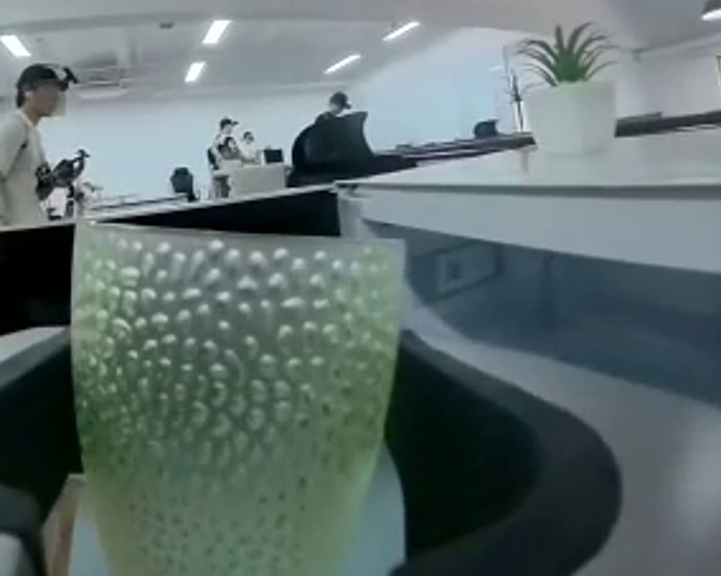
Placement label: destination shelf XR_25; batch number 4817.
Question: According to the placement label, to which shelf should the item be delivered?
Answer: The item should be delivered to shelf XR_25.

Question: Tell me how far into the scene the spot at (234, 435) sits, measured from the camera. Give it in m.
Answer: 0.098

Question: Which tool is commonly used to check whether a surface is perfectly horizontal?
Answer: A spirit level

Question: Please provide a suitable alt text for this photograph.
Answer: A bumpy, translucent green object stands in the foreground of a bright room with people in the distance.

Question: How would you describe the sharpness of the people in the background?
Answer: Soft and blurry

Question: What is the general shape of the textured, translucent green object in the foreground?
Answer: Tapered, wider at the top

